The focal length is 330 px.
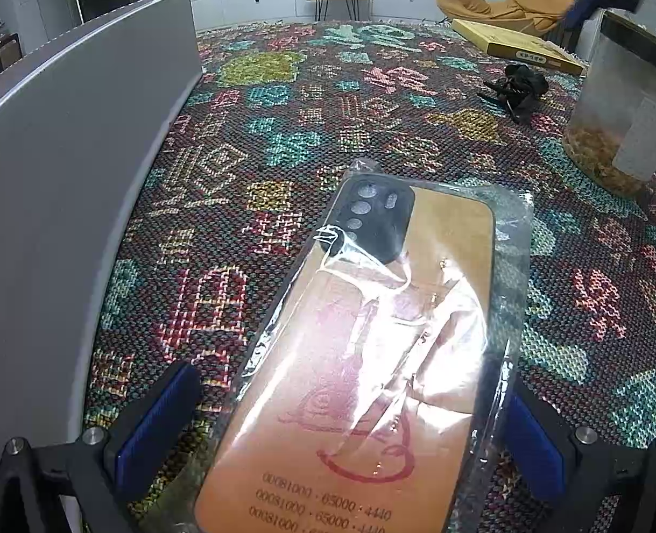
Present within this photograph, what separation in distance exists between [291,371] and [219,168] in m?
0.140

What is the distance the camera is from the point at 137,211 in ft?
0.548

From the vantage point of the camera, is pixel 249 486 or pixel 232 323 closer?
pixel 249 486

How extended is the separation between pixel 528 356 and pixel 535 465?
5.8cm

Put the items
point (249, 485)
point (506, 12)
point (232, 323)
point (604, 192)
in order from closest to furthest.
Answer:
point (249, 485), point (232, 323), point (604, 192), point (506, 12)

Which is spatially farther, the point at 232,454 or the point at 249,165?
the point at 249,165

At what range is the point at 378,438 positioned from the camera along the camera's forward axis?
0.078m

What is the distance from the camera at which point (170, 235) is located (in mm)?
155

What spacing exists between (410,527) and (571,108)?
39.3 cm

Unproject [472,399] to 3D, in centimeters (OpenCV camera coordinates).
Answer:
(4.2, 3.9, 8.5)

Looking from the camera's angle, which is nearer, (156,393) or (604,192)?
(156,393)

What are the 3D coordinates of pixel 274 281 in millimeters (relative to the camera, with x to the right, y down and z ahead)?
(-22, 6, 137)

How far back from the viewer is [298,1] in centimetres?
202.4

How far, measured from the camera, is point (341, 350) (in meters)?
0.096

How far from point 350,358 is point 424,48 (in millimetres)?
396

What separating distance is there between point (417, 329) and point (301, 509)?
0.203 feet

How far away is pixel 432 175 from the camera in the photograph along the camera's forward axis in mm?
179

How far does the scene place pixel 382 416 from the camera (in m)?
0.082

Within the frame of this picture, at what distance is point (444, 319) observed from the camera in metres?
0.100

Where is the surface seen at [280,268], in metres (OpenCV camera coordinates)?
(-0.021, 0.001, 0.141)

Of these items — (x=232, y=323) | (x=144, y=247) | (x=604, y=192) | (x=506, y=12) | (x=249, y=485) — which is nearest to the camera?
(x=249, y=485)

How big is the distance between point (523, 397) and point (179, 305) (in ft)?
0.441

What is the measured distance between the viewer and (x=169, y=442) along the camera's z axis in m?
0.081
